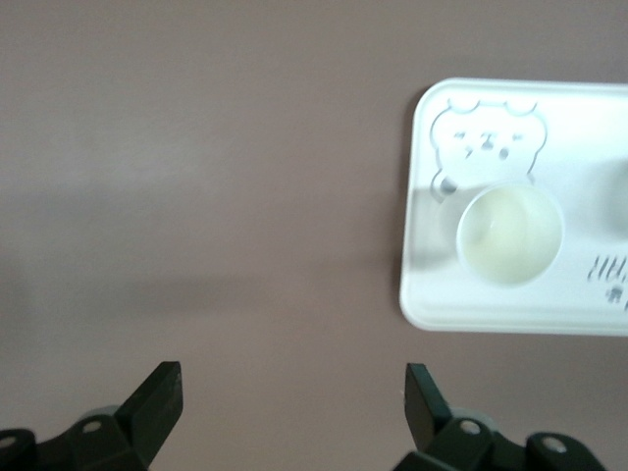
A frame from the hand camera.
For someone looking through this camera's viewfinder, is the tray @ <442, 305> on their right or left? Right.
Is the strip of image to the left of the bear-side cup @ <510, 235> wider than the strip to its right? Yes.
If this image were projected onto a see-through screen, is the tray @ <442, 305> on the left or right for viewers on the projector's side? Right.
